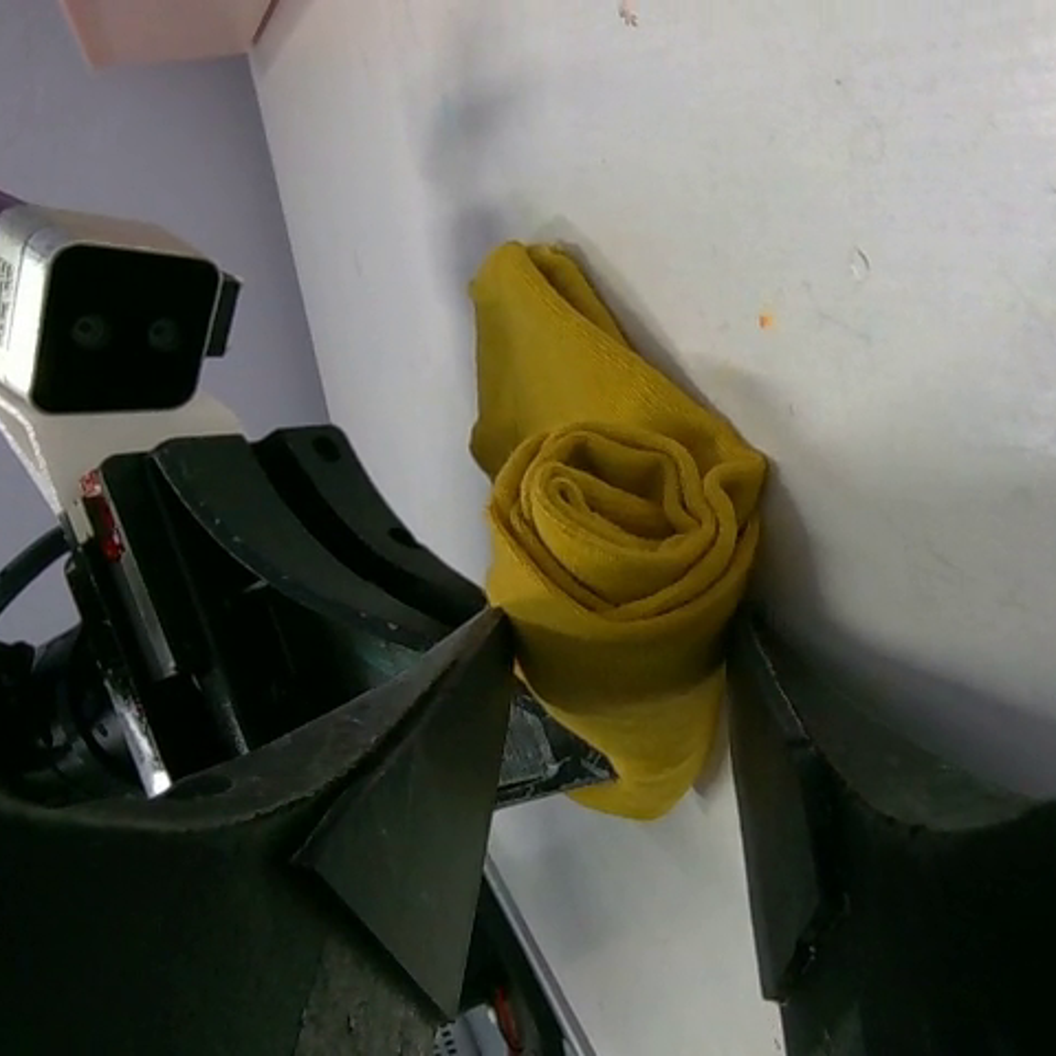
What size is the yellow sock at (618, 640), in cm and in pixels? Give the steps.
Actual span ≈ 9.6 cm
Edge pixels: (618, 331), (618, 812)
Span in the image = 812 - 331 = 481 px
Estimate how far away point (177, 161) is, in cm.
55.5
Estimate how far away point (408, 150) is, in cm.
26.6
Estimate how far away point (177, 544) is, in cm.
18.8
